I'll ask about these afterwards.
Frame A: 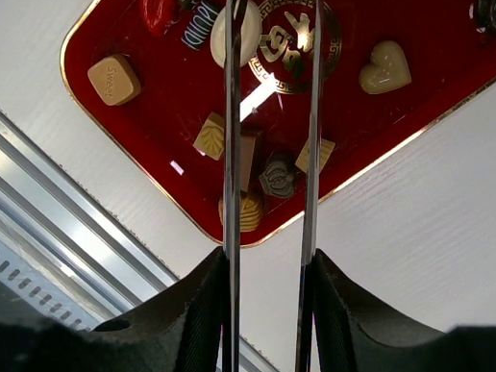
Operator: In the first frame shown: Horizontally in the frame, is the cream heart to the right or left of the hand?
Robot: Right.
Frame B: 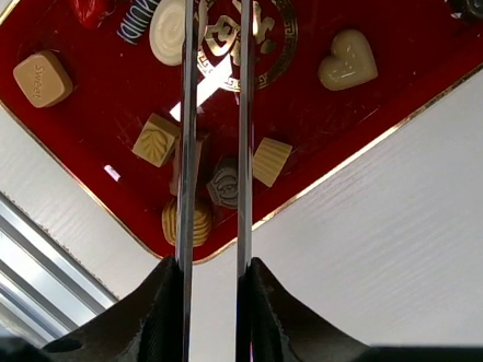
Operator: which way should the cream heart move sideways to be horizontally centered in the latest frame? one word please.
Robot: Left.
